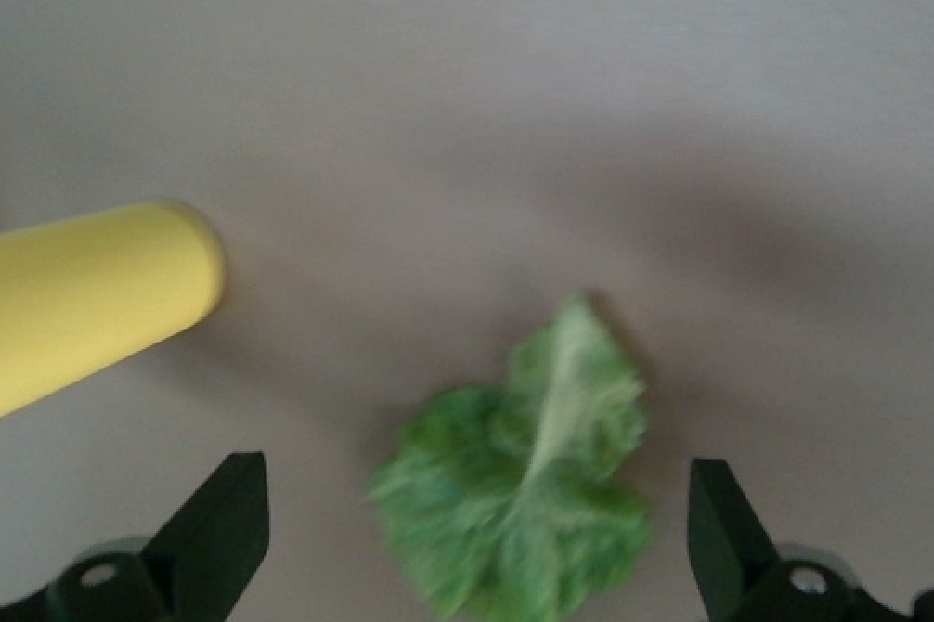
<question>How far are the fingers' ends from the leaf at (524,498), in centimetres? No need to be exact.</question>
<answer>roughly 15 cm</answer>
